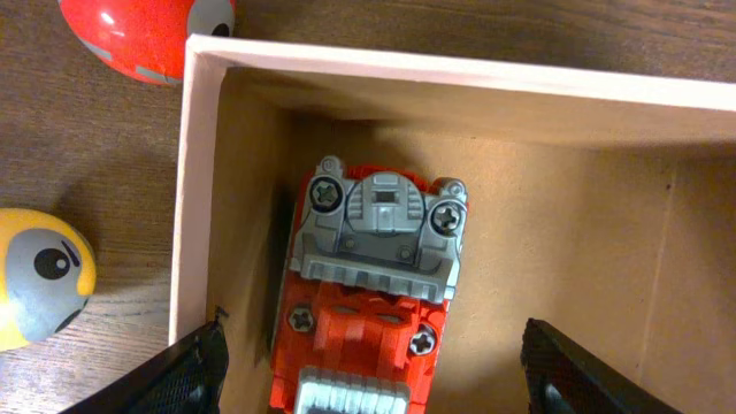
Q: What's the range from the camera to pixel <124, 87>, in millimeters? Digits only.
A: 183
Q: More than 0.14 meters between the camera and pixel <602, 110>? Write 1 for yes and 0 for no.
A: 0
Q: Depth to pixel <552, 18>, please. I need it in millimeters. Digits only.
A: 175
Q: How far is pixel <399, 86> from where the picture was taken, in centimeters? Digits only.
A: 9
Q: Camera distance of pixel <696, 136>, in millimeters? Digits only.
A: 119
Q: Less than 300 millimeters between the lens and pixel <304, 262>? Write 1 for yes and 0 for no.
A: 1
